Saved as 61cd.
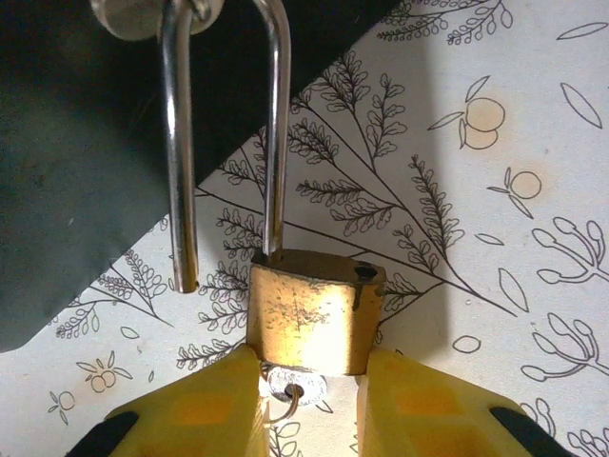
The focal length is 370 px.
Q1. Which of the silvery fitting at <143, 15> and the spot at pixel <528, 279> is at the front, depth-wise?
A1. Going with the silvery fitting at <143, 15>.

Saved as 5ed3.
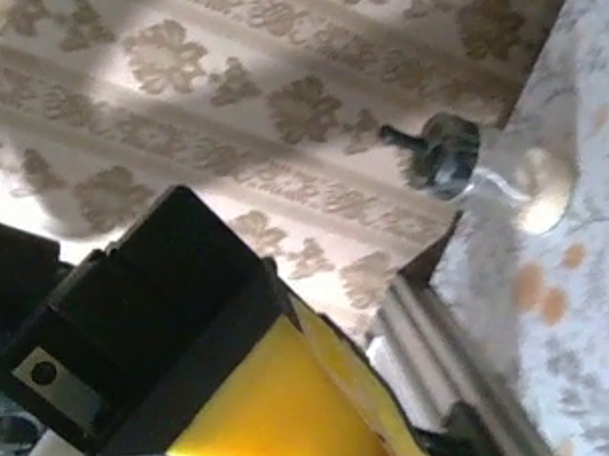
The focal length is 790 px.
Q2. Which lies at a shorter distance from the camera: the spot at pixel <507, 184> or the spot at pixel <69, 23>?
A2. It's the spot at pixel <507, 184>.

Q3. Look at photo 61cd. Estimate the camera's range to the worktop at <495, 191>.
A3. Close to 0.092 m.

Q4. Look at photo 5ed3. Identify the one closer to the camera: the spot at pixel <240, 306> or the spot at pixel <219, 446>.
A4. That's the spot at pixel <219, 446>.

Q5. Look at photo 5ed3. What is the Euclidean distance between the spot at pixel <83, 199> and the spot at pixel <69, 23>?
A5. 0.159 m

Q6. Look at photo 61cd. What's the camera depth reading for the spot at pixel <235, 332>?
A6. The camera is 0.104 m from the spot at pixel <235, 332>.

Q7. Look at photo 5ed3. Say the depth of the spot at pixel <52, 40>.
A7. Depth: 0.687 m.

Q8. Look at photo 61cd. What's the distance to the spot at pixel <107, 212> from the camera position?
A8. The depth is 0.094 m.

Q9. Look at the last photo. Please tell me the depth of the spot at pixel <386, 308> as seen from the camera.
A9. That's 0.815 m.

